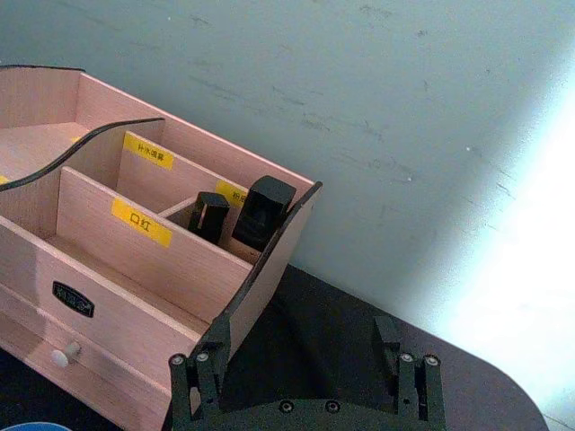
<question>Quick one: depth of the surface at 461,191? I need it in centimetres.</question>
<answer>Approximately 36.9 cm</answer>
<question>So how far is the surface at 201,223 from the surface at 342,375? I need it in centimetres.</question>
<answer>Approximately 18.6 cm</answer>
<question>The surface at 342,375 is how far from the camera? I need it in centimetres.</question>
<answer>Approximately 31.2 cm</answer>
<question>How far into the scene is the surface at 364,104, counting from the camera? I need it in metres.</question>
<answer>Approximately 0.364 m</answer>
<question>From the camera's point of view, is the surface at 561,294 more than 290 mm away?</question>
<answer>Yes</answer>
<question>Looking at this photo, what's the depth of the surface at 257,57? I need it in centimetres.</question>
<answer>Approximately 37.8 cm</answer>
